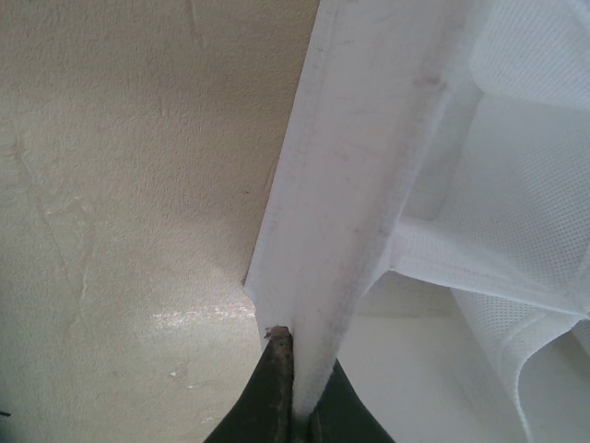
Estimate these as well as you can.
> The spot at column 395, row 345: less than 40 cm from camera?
yep
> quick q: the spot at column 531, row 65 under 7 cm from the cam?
nope
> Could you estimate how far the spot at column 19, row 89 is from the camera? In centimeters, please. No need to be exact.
12
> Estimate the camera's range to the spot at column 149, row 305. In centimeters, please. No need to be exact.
15
